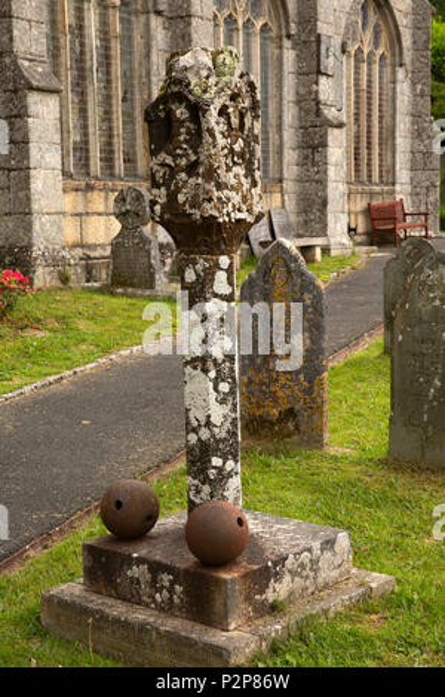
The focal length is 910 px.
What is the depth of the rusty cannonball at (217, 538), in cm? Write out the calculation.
Endpoints: (217, 500), (217, 567)
Actual span ≈ 27.8 cm
Span in the image = 567 - 500 = 67 px
Depth = focal length × actual span / span in the image = 910 × 27.8 / 67 = 377.6 cm
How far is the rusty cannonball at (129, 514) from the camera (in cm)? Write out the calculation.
Endpoints: (129, 479), (129, 540)
Actual span ≈ 28.2 cm
Span in the image = 540 - 479 = 61 px
Depth = focal length × actual span / span in the image = 910 × 28.2 / 61 = 420.7 cm
